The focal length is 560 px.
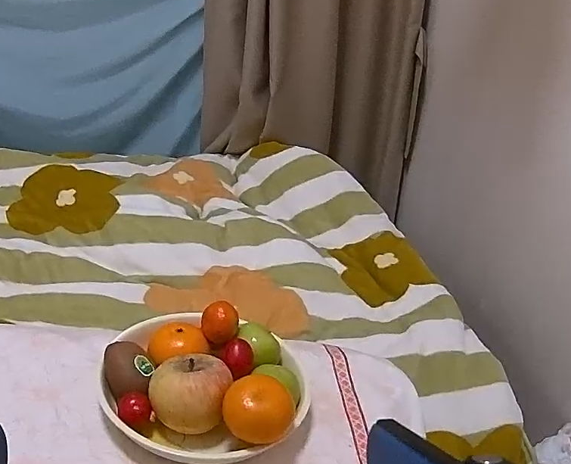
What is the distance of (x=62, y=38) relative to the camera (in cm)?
153.8

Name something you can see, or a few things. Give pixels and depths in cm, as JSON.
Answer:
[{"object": "yellow-red apple", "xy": [190, 391], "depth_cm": 43.9}, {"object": "pink towel", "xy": [39, 384], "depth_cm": 49.2}, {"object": "white bowl", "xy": [213, 455], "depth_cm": 41.9}, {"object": "flowered quilt", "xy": [60, 234], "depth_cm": 106.7}, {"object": "kiwi", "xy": [125, 366], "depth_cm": 47.7}]

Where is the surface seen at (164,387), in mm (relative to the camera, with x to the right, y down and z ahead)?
(-98, 127, 444)

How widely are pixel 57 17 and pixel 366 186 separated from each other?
107.5 centimetres

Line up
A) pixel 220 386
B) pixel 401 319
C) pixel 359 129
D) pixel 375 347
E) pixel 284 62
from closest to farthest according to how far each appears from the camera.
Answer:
1. pixel 220 386
2. pixel 375 347
3. pixel 401 319
4. pixel 284 62
5. pixel 359 129

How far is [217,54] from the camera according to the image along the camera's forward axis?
1478 mm

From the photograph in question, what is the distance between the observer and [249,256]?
1.09 metres

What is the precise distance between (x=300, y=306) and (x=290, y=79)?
70.8 cm

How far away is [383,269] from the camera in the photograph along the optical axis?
3.712 feet

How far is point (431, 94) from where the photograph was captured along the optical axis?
61.64 inches

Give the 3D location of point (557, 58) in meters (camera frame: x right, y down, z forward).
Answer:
(0.566, -0.359, 1.025)

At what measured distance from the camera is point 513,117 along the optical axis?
1.19m

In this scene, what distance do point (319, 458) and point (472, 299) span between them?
97.3 centimetres

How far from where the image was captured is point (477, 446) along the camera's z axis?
75.1 centimetres

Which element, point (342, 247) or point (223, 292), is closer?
point (223, 292)

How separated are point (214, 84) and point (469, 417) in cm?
110.9

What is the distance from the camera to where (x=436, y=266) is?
1542mm

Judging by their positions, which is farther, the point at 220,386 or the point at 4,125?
the point at 4,125
